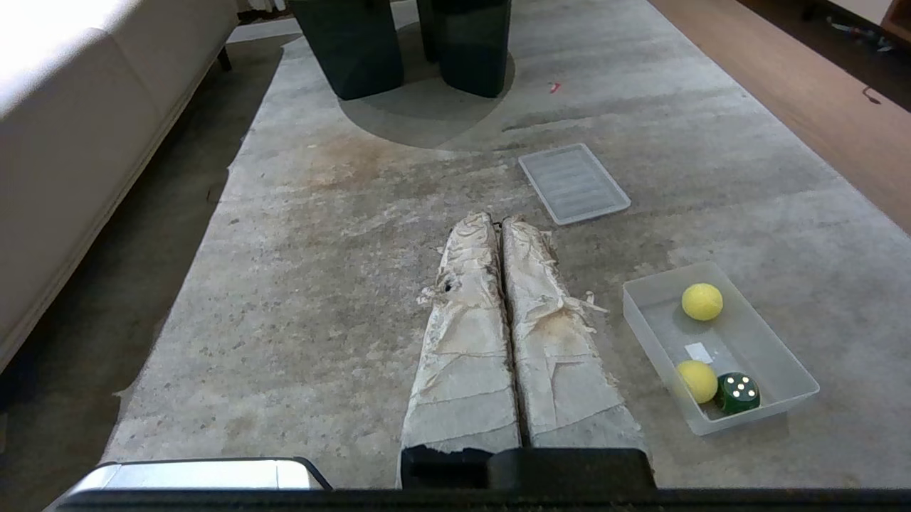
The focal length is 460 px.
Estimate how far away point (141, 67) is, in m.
1.167
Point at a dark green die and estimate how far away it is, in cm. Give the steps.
Location: (737, 392)
Edge pixels: (730, 373), (741, 412)
Apparent span = sqrt((741 - 730)**2 + (412 - 373)**2) = 41 px
True span ~ 5.8 cm
Depth = focal length * true span / apparent span = 460 * 5.8 / 41 = 65.1 cm
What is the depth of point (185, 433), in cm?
79.1
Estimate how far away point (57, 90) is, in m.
0.901
